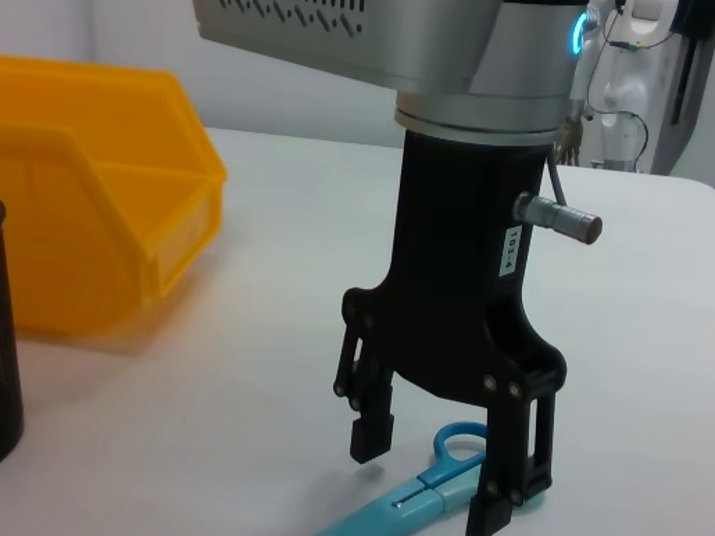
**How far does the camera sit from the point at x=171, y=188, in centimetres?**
53.7 cm

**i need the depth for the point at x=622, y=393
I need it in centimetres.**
45.2 cm

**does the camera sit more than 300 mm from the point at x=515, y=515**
Yes

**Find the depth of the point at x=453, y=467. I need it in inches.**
14.3 in

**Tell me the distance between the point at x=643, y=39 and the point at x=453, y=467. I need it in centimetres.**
164.5 cm

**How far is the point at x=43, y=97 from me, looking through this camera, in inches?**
20.8 in

